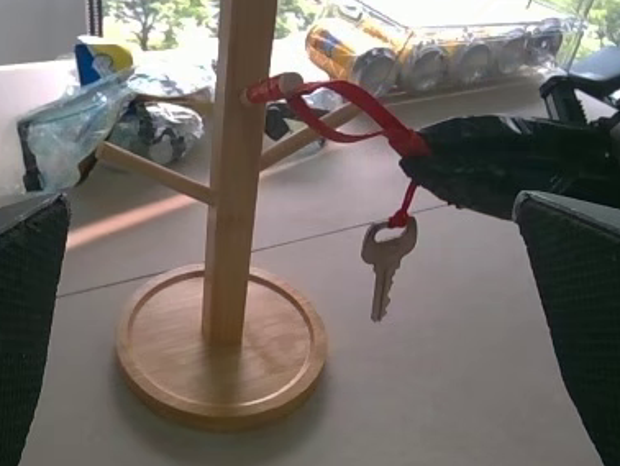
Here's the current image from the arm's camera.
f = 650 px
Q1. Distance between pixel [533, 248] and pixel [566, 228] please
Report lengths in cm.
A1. Straight line: 1.2 centimeters.

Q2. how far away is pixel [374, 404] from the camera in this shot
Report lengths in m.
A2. About 0.361 meters.

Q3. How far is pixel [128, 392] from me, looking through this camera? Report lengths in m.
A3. Approximately 0.342 meters.

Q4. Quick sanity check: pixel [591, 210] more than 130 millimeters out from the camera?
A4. No.

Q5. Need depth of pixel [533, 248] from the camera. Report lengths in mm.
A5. Estimated at 104 millimeters.

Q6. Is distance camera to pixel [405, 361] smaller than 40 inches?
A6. Yes.

